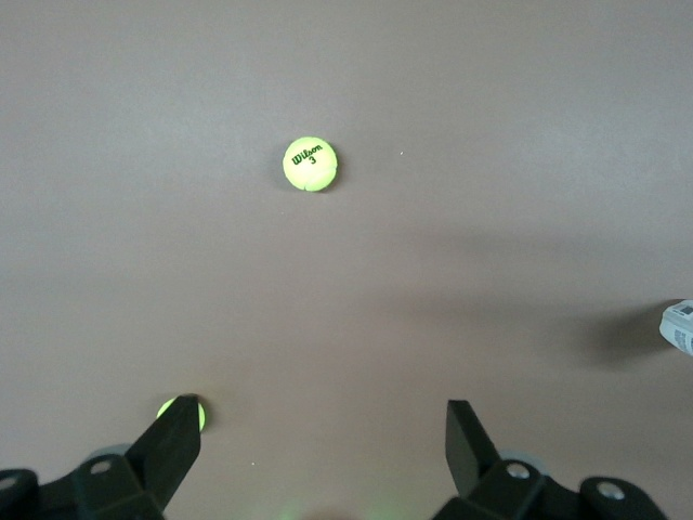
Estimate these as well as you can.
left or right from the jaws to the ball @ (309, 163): left
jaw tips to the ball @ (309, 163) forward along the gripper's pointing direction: 14in
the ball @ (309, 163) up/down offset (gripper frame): up: 6in
